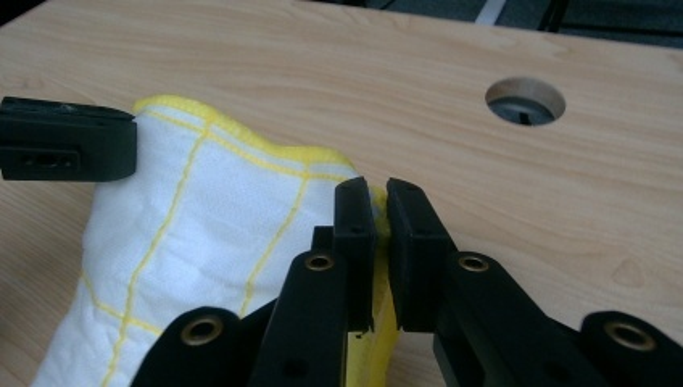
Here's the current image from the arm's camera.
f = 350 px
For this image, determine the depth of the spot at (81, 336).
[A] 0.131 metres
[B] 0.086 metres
[A]
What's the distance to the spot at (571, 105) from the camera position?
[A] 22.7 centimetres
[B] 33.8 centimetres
[A]
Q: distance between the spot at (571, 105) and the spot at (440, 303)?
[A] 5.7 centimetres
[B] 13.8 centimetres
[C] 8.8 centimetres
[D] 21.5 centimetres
[D]
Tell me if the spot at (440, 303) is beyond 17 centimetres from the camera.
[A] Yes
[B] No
[B]
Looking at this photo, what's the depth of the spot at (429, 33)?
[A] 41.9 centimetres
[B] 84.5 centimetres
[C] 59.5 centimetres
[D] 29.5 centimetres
[D]
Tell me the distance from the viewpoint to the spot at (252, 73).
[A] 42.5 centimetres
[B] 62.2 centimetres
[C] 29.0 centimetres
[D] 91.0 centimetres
[C]
